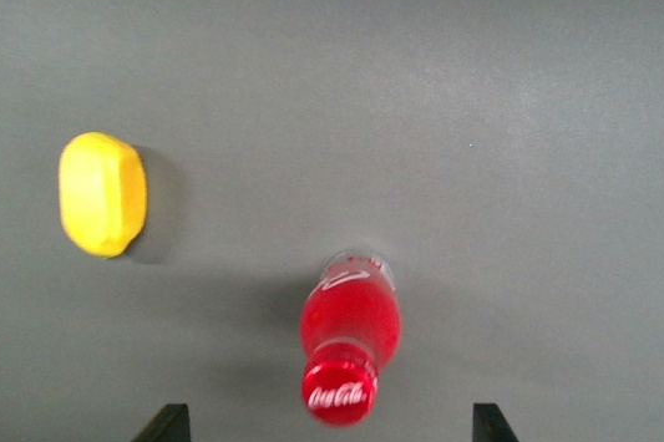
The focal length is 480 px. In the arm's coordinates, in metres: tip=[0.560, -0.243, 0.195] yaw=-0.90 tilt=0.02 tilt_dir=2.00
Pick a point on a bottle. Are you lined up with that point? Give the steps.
Bottle: pixel (351, 313)
Going straight down, the gripper lands at: (328, 399)
Gap right in the picture ≈ 0.007 m
Gap up in the picture ≈ 0.019 m
Picture right, in the arm's axes = (cos(yaw), sin(yaw)) = (cos(-0.90), sin(-0.90)) = (0.622, -0.783)
Picture up, in the arm's axes = (-sin(yaw), cos(yaw)) = (0.783, 0.622)
Move = gap right × picture right + gap up × picture up = 0.007 × (0.622, -0.783) + 0.019 × (0.783, 0.622) = (0.019, 0.006) m
Goal = tip + move = (0.560, -0.243) + (0.019, 0.006) = (0.579, -0.237) m
Distance to move = √(0.019² + 0.006²) = 0.01992 m
Lined up (within 0.02 m)? 0.01992 < 0.02, so yes
